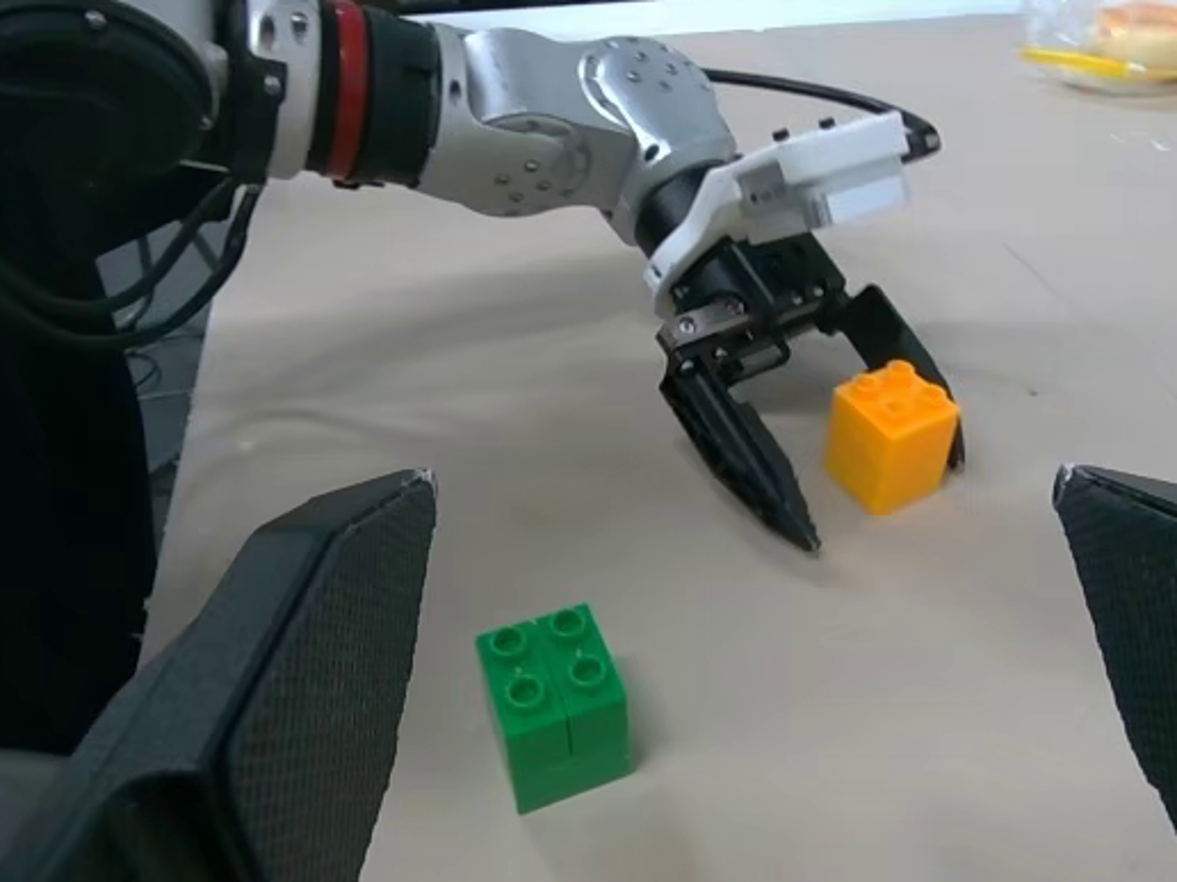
**how long is the green cube at (559, 700)
(in cm) Roughly is fine. Leave out the unit.**
4

**I need the width of the yellow cube at (893, 422). (in cm) Roughly is fine. Leave out the unit.**
4

**Measure the width of the green cube at (559, 700) from the image. (in cm) Roughly is fine. Leave out the unit.**
3

**Of the green cube at (559, 700) and the yellow cube at (893, 422), which lies nearer to the camera?**
green cube

